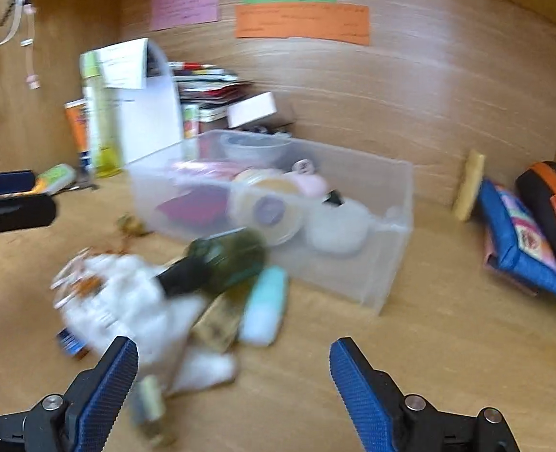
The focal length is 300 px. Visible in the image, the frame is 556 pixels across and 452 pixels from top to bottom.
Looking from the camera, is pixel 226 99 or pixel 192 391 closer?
pixel 192 391

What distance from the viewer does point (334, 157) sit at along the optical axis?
13.19 inches

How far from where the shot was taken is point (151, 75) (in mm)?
353

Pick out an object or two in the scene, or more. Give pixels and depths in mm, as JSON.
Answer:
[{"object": "pouch", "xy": [136, 303], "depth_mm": 132}]

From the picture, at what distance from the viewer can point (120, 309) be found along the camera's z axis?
0.12 m

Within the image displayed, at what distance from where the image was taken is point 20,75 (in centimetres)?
29.5

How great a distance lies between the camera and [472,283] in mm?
257

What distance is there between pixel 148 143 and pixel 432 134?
42.7 centimetres

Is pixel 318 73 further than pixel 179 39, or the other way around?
pixel 179 39

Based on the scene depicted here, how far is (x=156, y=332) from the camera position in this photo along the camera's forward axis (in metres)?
0.13

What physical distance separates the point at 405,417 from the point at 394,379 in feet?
0.40

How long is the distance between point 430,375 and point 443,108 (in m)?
0.36

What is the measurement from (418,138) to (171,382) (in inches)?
16.90

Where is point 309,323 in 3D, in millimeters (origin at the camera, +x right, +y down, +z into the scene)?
(24, 69, 206)

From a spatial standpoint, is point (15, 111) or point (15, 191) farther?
point (15, 111)

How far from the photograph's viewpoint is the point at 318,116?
0.44 m

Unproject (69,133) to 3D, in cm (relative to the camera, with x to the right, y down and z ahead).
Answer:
(-36.4, -18.2, 42.4)

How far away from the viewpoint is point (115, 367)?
0.07 m
